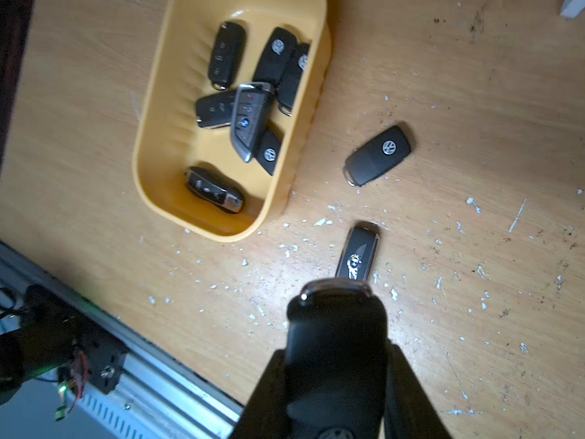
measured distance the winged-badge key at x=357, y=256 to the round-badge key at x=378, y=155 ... 0.095m
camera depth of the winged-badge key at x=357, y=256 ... 0.253m
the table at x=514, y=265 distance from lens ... 0.215m
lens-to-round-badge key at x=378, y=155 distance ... 0.243m
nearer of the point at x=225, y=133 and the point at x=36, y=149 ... the point at x=225, y=133
